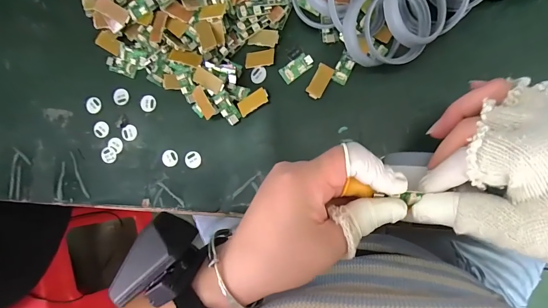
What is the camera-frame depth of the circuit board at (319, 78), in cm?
30.5
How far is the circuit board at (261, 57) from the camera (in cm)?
31.0
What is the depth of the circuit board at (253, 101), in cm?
31.1
